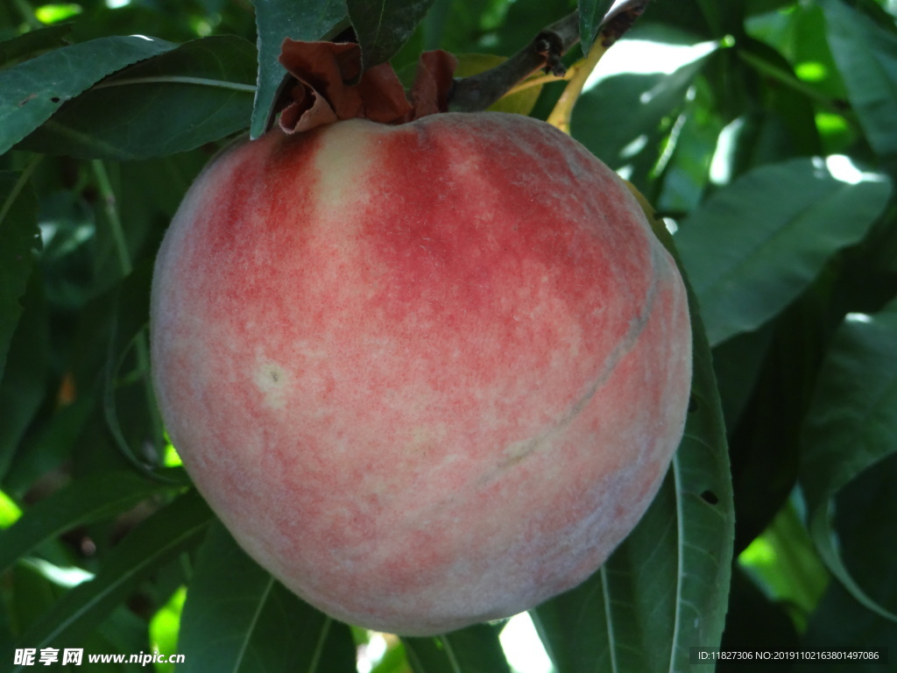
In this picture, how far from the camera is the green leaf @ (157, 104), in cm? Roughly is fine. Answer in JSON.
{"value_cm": 22}
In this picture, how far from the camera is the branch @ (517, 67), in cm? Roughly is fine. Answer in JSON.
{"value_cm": 23}
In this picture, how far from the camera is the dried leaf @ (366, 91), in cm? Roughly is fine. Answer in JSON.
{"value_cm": 21}
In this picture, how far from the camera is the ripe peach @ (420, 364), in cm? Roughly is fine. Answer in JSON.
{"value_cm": 19}
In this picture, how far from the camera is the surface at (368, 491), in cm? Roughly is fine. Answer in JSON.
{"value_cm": 19}
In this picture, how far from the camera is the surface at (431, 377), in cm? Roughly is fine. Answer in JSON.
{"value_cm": 19}
